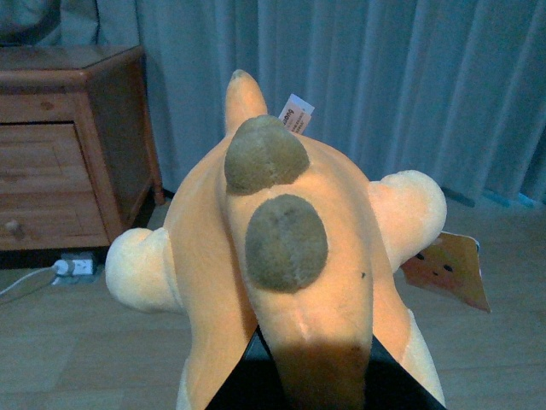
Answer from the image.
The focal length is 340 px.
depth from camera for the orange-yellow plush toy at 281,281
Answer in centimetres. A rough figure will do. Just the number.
7
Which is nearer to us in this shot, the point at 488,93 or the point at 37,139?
point at 37,139
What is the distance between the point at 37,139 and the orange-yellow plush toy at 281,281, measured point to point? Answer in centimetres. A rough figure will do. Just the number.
79
